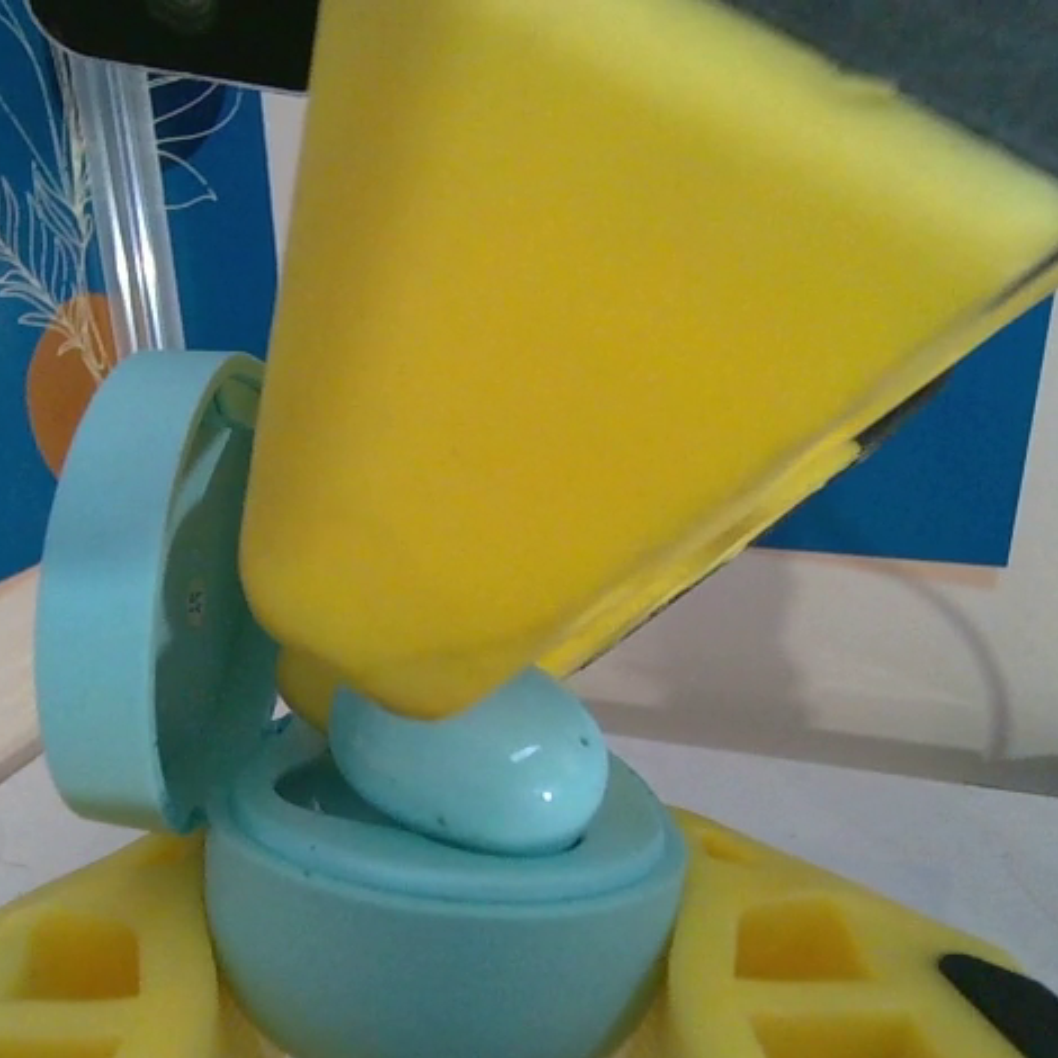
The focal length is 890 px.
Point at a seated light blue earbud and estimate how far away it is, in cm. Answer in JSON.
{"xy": [505, 777], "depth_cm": 5.9}
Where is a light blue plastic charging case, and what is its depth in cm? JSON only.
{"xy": [390, 955], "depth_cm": 5.5}
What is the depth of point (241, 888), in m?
0.060
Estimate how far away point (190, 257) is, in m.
0.728
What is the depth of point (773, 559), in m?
0.634
